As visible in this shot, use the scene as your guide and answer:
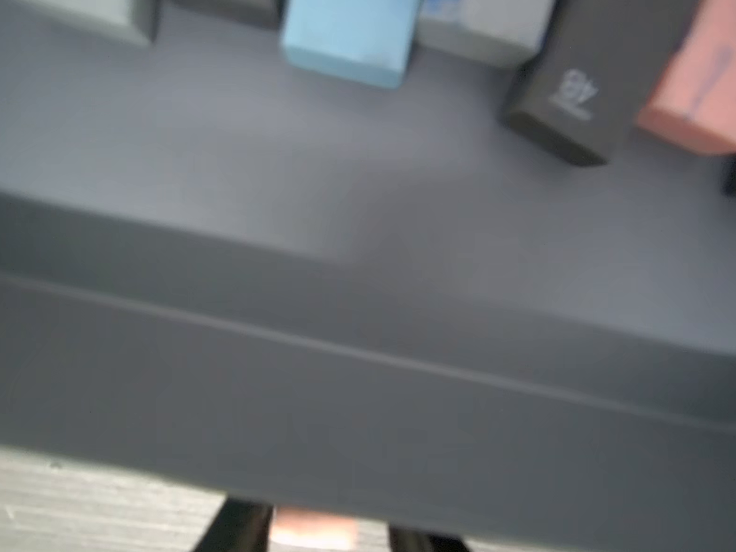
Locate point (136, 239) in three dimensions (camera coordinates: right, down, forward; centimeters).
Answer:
(-5.9, -0.9, 7.5)

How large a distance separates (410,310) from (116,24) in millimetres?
88

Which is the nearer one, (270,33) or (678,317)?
(270,33)

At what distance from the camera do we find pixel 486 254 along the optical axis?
0.087 m

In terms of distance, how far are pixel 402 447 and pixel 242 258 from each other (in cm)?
5.6

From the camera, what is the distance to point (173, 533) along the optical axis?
0.096 metres

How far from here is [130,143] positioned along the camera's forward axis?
7.1 cm

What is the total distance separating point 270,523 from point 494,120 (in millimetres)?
116

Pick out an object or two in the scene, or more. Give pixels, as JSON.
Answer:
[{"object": "pink eraser", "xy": [311, 531]}]

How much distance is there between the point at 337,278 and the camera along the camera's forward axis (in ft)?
0.273

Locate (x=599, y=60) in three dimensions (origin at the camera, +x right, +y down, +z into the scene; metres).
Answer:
(0.047, -0.041, 0.070)

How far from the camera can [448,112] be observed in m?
0.078

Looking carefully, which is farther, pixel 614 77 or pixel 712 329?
pixel 712 329

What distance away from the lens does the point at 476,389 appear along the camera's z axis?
3.58 inches

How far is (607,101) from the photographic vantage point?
0.071 meters

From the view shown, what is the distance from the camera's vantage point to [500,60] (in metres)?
0.074

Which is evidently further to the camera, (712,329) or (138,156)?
(712,329)
